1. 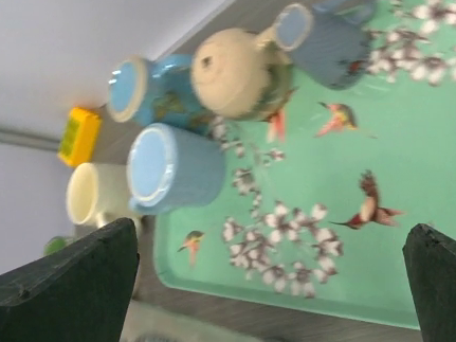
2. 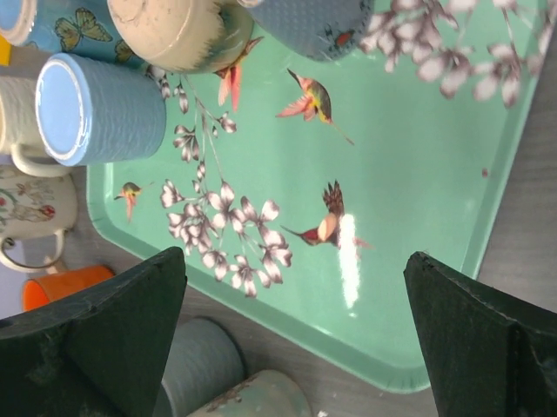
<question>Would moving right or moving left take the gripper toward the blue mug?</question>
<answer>Left</answer>
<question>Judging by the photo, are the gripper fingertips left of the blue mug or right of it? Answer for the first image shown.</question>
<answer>Left</answer>
